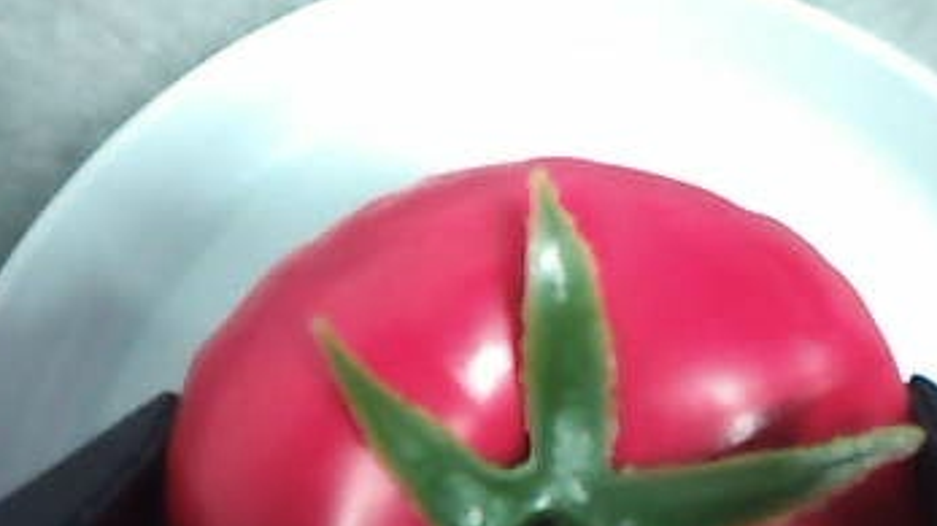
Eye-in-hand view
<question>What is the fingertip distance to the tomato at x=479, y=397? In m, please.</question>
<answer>0.016 meters</answer>
